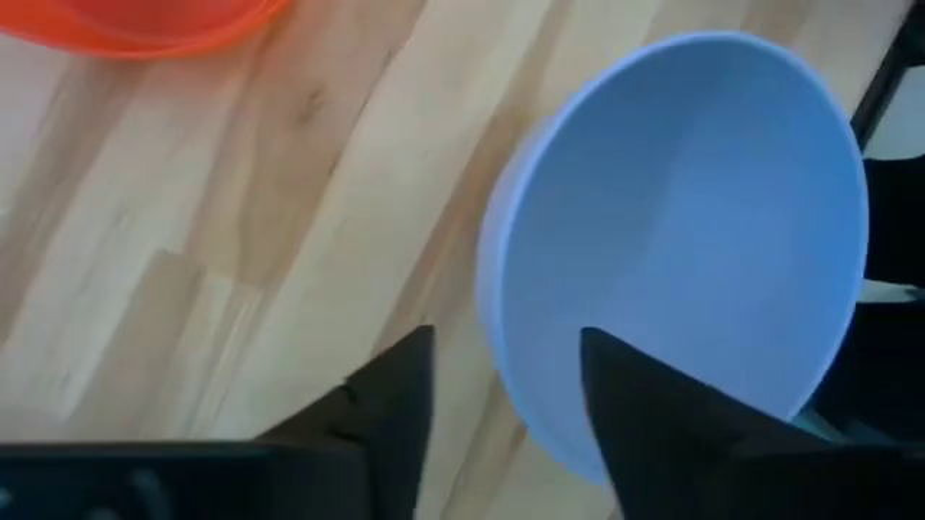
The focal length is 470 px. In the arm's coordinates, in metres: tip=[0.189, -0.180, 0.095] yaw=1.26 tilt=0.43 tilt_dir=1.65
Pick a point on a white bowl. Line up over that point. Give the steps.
White bowl: at (675, 223)
Where the gripper would land: (401, 270)
Offset right in the picture: about 0.113 m
Offset up in the picture: about 0.018 m
Picture right, in the arm's axes = (cos(yaw), sin(yaw)) = (cos(1.26), sin(1.26)) = (0.306, 0.952)
Picture up, in the arm's axes = (-sin(yaw), cos(yaw)) = (-0.952, 0.306)
Move = offset right * picture right + offset up * picture up = 0.113 * (0.306, 0.952) + 0.018 * (-0.952, 0.306) = (0.017, 0.113) m
Target = tip + move = (0.189, -0.180) + (0.017, 0.113) = (0.206, -0.067) m
Length of the move = sqrt(0.017^2 + 0.113^2) = 0.114 m
Lined up before moving (within 0.02 m)? 0.114 >= 0.02, so no
